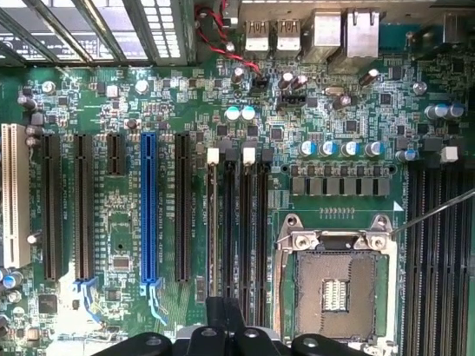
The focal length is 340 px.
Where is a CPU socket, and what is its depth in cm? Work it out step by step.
Position in the image: (335, 289)
Edges: (273, 280), (397, 280)
Size in the image = 397 − 273 = 124 px
Actual size ≈ 7.8 cm
Depth = focal length × actual size / size in the image = 340 × 7.8 / 124 = 21.4 cm
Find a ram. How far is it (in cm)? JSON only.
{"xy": [211, 225], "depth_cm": 21.2}
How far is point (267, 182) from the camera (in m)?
0.209
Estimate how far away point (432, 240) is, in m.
0.210
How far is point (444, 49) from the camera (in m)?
0.198
